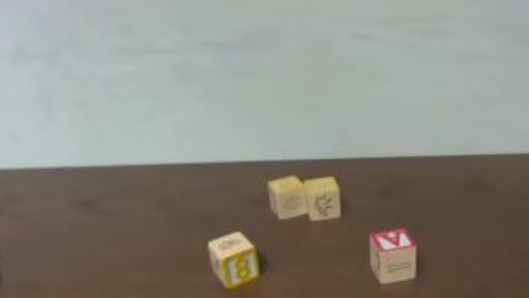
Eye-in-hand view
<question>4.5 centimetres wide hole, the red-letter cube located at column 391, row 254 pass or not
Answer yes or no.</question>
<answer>yes</answer>
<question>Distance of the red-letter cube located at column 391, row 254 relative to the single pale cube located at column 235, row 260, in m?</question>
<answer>approximately 0.121 metres</answer>
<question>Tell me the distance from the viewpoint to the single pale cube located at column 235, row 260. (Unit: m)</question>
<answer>approximately 0.399 metres</answer>
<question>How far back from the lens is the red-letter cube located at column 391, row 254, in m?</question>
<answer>approximately 0.387 metres</answer>
